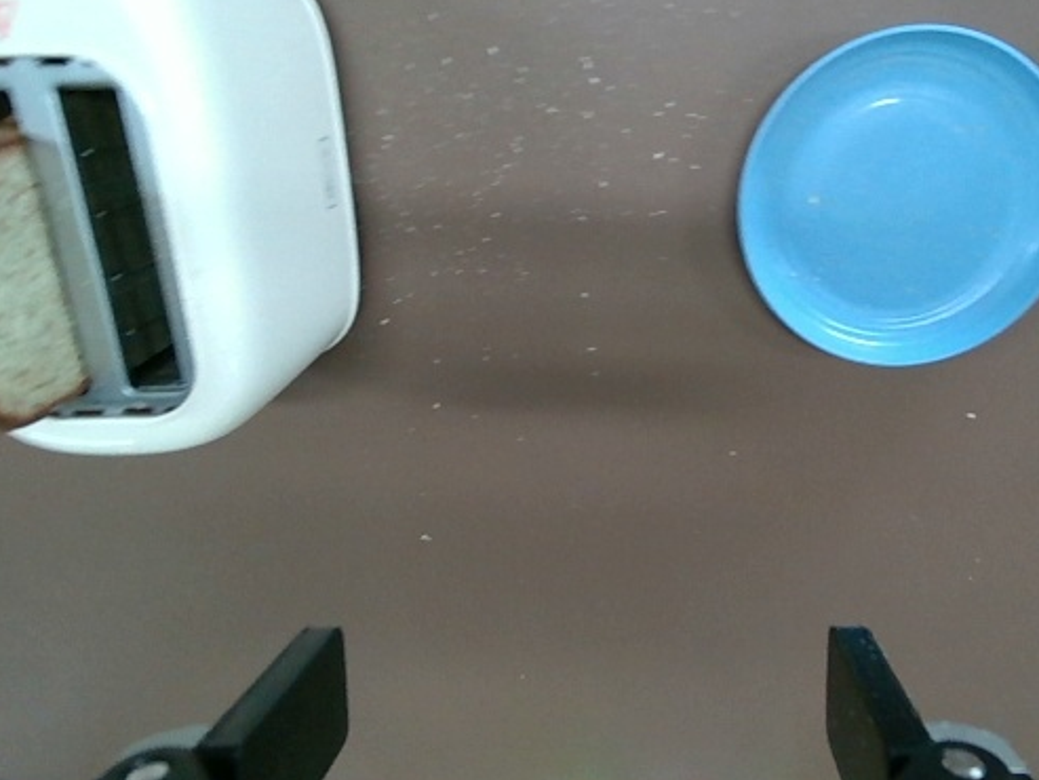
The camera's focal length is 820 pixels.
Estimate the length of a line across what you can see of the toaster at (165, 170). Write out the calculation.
Actual span ≈ 15.2 cm
Edges: (40, 185), (343, 149)
Span in the image = √((343 − 40)² + (185 − 149)²) = 305 px
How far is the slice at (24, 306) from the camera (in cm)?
32.3
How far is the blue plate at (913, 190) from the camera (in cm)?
45.1
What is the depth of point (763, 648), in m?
0.599
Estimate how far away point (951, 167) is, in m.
0.480
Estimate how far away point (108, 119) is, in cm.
33.4
